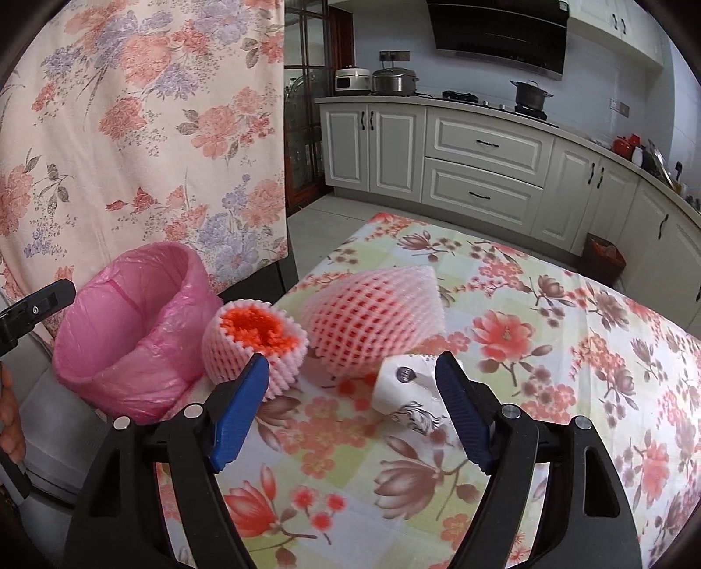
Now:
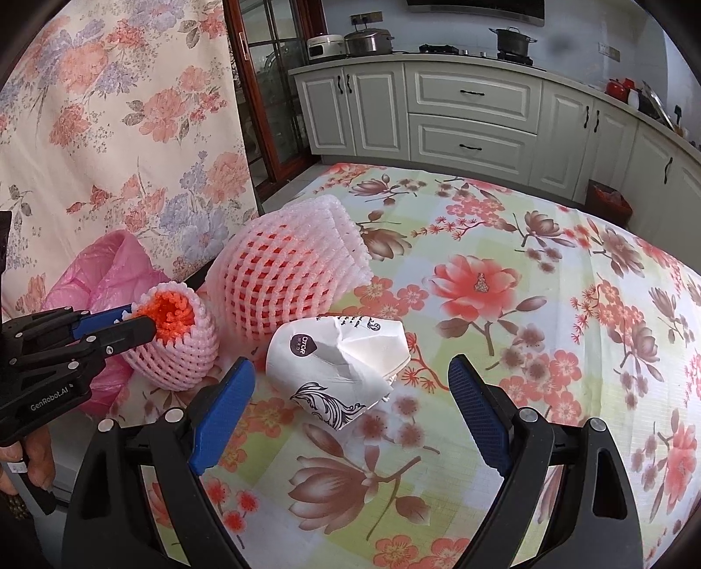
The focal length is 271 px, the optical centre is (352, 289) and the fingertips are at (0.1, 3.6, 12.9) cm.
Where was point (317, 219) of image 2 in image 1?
[413, 282]
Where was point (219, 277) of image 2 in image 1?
[318, 312]
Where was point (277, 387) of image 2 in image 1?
[380, 406]
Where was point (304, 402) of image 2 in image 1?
[403, 416]
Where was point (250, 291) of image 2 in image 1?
[351, 326]
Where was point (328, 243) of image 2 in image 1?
[418, 301]
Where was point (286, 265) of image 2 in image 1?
[386, 313]
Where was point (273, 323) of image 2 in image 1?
[363, 355]
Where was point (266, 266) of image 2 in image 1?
[369, 310]
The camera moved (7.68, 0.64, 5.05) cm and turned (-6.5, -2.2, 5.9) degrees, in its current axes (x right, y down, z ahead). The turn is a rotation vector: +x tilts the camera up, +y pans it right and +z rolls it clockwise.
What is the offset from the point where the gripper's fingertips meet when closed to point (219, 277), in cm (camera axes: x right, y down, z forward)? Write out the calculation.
Same point in image 1: (318, 312)
Lens distortion: too large to triangulate
Depth by eye ≈ 15.7 cm
Right of the camera ≈ -8.4 cm
Down from the camera ≈ -0.8 cm
From the fingertips = (right, down, depth) − fingertips = (-8.4, -0.8, 15.7) − (0.1, 3.6, 12.9) = (-8.5, -4.4, 2.8) cm
If I closed now, would that point be between the fingertips? no
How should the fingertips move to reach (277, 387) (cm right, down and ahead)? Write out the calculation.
Same point in image 1: (380, 406)
Lens distortion: too large to triangulate
Depth by eye ≈ 14.2 cm
Right of the camera ≈ -4.2 cm
Down from the camera ≈ 5.6 cm
From the fingertips = (right, down, depth) − fingertips = (-4.2, 5.6, 14.2) − (0.1, 3.6, 12.9) = (-4.3, 2.0, 1.3) cm
If I closed now, would that point be between the fingertips? no
